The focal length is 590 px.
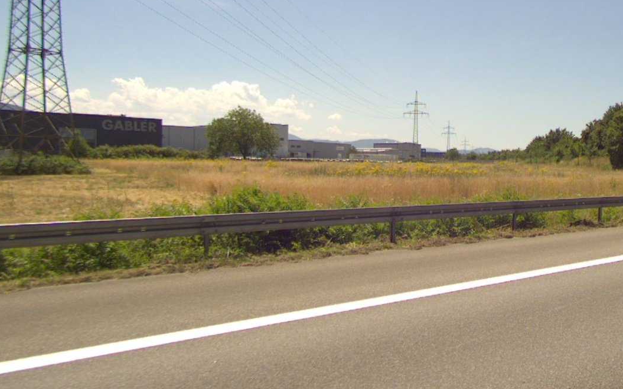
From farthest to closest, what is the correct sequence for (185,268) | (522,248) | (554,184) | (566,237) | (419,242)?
(554,184)
(566,237)
(419,242)
(522,248)
(185,268)

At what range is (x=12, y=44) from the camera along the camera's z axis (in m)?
56.5

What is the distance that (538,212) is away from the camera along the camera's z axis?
663 inches

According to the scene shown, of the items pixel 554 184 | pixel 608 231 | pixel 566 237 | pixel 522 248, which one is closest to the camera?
pixel 522 248

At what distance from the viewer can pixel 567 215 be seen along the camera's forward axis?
1847 centimetres

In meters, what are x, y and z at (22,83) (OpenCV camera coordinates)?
(-24.22, -9.22, 54.36)

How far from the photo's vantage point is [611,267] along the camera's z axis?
329 inches

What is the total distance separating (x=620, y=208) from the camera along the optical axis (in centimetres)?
1995

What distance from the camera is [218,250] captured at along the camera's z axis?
9.90 meters

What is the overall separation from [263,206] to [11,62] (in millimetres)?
52622

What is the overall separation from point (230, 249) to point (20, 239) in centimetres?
414

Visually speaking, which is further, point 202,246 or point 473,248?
point 473,248

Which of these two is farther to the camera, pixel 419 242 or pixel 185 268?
pixel 419 242

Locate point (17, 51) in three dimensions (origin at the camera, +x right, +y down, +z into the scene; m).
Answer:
(-25.13, -12.05, 55.29)

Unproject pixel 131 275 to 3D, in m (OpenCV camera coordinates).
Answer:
(-2.41, 1.07, 8.60)

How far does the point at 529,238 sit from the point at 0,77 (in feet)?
183

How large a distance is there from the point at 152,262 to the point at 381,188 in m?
12.9

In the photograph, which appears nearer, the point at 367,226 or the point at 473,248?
the point at 473,248

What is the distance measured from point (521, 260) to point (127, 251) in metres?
7.26

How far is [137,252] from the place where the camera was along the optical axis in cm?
1120

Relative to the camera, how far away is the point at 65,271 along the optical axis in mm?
10260

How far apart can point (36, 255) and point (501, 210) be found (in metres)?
9.57

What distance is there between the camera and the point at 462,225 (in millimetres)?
14251
